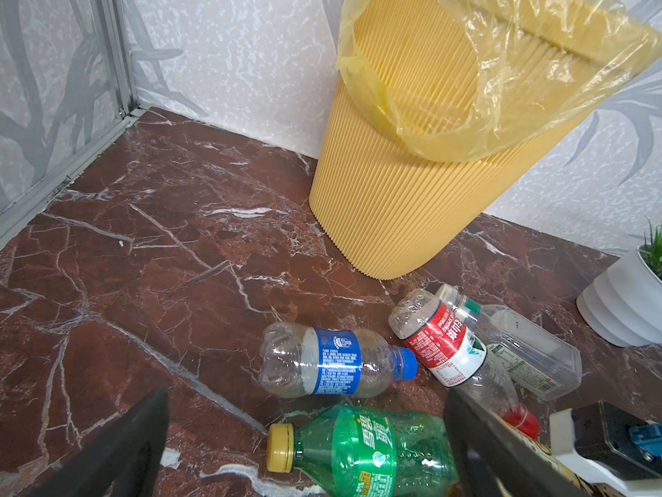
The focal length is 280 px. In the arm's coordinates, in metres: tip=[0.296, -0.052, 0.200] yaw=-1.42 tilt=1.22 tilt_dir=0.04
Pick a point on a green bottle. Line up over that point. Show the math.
Green bottle: pixel (368, 452)
Where the gripper would land: (238, 476)
Error right in the image: about 0.088 m
Error up in the image: about 0.009 m
Image right, in the arm's axes = (cos(yaw), sin(yaw)) = (cos(-1.42), sin(-1.42)) = (0.150, -0.989)
Image up, in the arm's axes = (-sin(yaw), cos(yaw)) = (0.989, 0.150)
Move = error right * image right + error up * image up = 0.088 * (0.150, -0.989) + 0.009 * (0.989, 0.150) = (0.022, -0.086) m
Goal = tip + move = (0.296, -0.052) + (0.022, -0.086) = (0.318, -0.138) m
Length of the move = sqrt(0.022^2 + (-0.086)^2) = 0.089 m
Lined up already (within 0.02 m)? 0.089 >= 0.02, so no
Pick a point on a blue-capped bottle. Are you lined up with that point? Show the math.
Blue-capped bottle: pixel (316, 361)
Where the gripper would land: (238, 476)
Error right in the image: about 0.050 m
Error up in the image: about 0.071 m
Image right, in the arm's axes = (cos(yaw), sin(yaw)) = (cos(-1.42), sin(-1.42)) = (0.150, -0.989)
Image up, in the arm's axes = (-sin(yaw), cos(yaw)) = (0.989, 0.150)
Move = error right * image right + error up * image up = 0.050 * (0.150, -0.989) + 0.071 * (0.989, 0.150) = (0.078, -0.039) m
Goal = tip + move = (0.296, -0.052) + (0.078, -0.039) = (0.374, -0.091) m
Length of the move = sqrt(0.078^2 + (-0.039)^2) = 0.087 m
Lined up (within 0.02 m)? 0.087 >= 0.02, so no
